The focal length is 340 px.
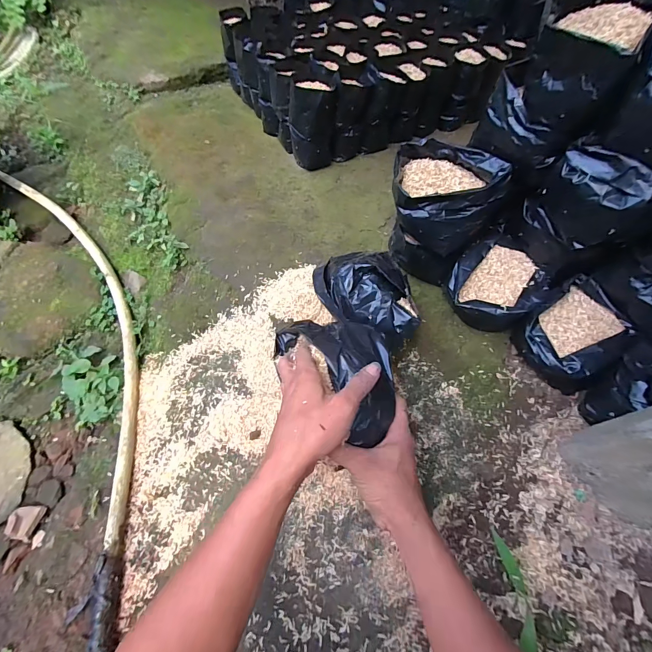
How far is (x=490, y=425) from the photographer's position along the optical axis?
19.92 inches

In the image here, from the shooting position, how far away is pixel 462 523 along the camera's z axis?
1.463 feet

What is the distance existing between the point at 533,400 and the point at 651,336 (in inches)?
6.87

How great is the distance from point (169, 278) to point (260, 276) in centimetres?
20.2

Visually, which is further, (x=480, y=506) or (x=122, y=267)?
(x=122, y=267)

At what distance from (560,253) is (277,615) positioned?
2.090 ft

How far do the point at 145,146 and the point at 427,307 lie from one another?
770mm

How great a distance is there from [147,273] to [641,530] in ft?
2.865

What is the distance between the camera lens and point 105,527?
0.485 meters

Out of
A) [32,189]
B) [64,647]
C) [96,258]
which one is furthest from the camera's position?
[32,189]

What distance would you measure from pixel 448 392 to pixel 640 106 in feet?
1.319

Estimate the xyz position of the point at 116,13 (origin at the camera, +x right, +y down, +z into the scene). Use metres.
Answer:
(-0.710, -1.058, 1.150)

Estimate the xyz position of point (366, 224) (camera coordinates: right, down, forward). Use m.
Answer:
(0.086, -0.216, 0.725)

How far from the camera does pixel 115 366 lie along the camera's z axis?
1.977 ft

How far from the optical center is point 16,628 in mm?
439

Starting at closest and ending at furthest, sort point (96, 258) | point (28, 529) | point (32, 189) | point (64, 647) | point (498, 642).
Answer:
1. point (498, 642)
2. point (64, 647)
3. point (28, 529)
4. point (96, 258)
5. point (32, 189)

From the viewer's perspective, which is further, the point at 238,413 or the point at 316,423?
the point at 238,413

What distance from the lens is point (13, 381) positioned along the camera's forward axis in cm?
59.7

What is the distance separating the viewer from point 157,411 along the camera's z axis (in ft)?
1.874

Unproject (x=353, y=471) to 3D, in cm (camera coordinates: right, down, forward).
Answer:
(2.8, 15.1, 35.7)

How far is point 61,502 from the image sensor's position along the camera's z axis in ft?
1.679

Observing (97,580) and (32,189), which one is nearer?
(97,580)

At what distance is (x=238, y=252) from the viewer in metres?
0.650
